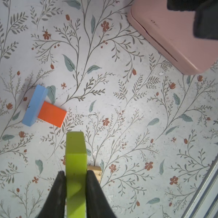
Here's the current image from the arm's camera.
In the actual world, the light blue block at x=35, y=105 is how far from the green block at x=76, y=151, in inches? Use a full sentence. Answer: In the real scene, the light blue block at x=35, y=105 and the green block at x=76, y=151 are separated by 4.8 in, point to point.
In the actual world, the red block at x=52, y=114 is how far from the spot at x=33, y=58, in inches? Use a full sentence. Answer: In the real scene, the red block at x=52, y=114 and the spot at x=33, y=58 are separated by 3.9 in, point to point.
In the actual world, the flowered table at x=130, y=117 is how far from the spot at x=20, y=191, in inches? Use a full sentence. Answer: In the real scene, the flowered table at x=130, y=117 and the spot at x=20, y=191 are separated by 10.0 in, point to point.
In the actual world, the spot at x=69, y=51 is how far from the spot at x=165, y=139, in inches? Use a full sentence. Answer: In the real scene, the spot at x=69, y=51 and the spot at x=165, y=139 are separated by 9.7 in, point to point.
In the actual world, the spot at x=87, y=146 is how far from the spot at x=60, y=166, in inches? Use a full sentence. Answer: In the real scene, the spot at x=87, y=146 and the spot at x=60, y=166 are separated by 2.5 in, point to point.
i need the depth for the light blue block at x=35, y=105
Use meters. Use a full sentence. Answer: From the lens, the light blue block at x=35, y=105 is about 0.161 m away.
